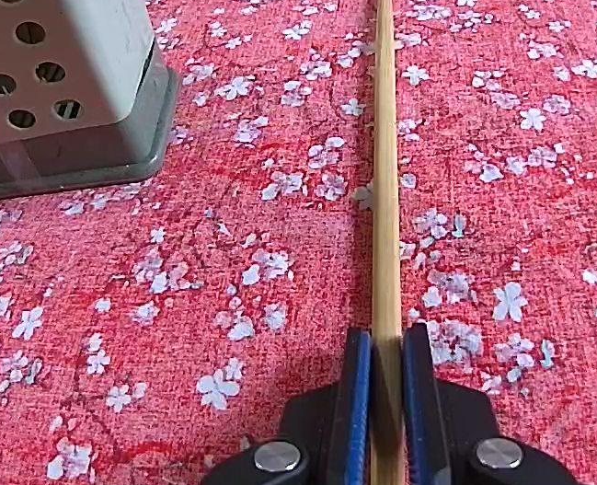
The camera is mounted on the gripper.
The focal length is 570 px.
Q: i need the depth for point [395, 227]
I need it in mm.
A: 145 millimeters
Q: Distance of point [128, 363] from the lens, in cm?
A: 14 centimeters
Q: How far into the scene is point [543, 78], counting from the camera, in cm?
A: 18 centimeters
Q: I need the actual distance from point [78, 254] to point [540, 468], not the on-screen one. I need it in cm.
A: 14 centimeters
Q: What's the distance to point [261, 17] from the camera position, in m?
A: 0.22 meters
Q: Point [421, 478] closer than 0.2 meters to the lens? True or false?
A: true
